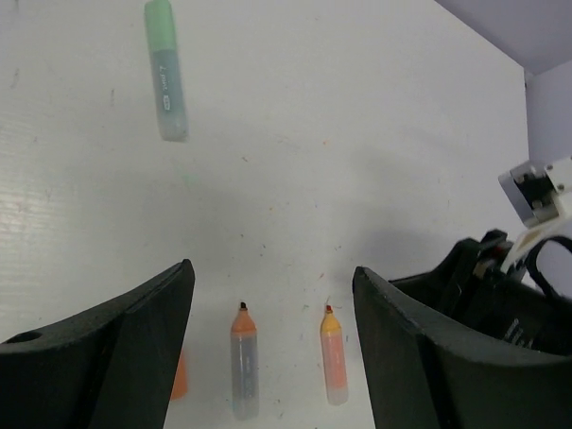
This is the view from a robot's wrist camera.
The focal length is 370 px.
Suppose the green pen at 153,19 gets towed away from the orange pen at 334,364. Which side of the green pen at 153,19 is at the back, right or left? right
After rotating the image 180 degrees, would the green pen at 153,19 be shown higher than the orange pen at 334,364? no
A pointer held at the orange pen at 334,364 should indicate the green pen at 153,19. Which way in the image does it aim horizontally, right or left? left
